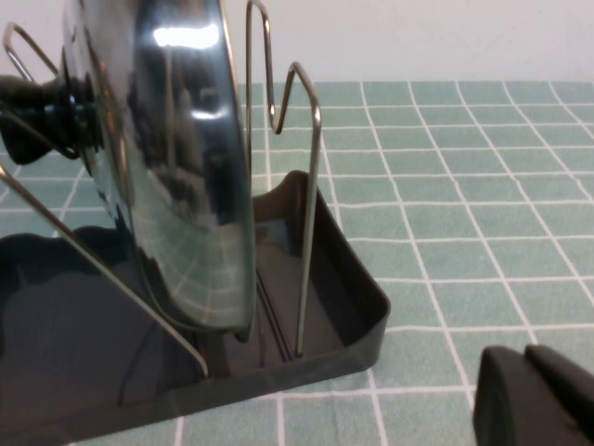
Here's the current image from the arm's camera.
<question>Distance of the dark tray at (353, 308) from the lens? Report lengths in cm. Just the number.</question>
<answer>35.4</answer>
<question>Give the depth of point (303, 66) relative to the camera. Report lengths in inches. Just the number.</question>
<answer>22.9</answer>
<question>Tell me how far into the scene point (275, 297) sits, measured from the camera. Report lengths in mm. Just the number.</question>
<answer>364</answer>
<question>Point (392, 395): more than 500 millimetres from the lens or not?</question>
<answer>Nope.</answer>
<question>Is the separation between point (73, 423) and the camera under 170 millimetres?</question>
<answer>Nope.</answer>
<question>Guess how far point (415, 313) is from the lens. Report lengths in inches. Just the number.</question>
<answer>14.1</answer>
